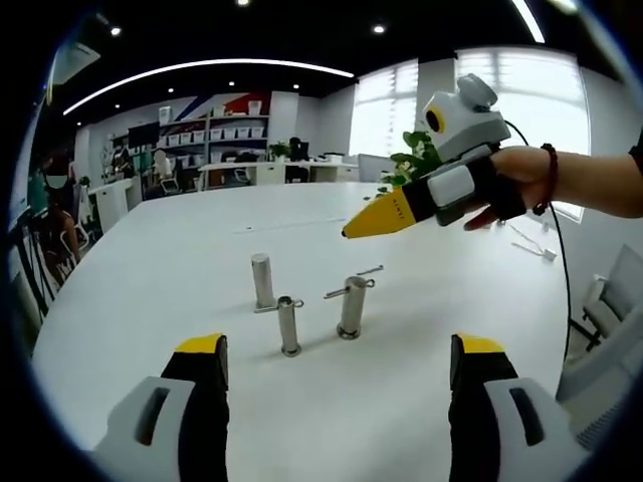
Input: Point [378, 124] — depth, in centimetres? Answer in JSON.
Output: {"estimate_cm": 359.1}
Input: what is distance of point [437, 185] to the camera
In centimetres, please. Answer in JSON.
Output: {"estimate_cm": 13.4}
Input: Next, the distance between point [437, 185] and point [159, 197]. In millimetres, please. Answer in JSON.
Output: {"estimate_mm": 4387}
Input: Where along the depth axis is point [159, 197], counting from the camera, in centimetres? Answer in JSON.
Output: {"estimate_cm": 287.8}
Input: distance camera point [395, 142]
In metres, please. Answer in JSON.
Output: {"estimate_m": 3.294}
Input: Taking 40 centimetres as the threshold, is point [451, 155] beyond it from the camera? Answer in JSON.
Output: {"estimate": false}
